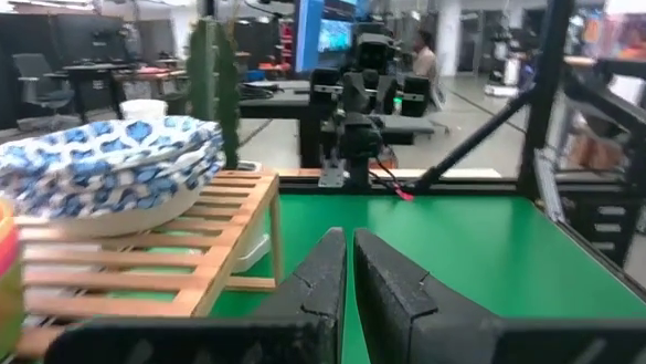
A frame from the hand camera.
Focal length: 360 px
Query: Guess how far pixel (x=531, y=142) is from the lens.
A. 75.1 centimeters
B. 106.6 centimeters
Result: A
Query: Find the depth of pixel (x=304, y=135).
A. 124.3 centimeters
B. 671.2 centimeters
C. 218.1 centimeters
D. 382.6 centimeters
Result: A
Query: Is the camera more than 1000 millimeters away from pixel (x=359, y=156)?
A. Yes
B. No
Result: B
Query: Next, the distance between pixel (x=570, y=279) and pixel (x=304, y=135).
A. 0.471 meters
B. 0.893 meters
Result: B
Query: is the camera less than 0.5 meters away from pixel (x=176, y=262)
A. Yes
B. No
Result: A
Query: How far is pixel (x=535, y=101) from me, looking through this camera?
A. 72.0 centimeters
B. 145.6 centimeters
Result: A
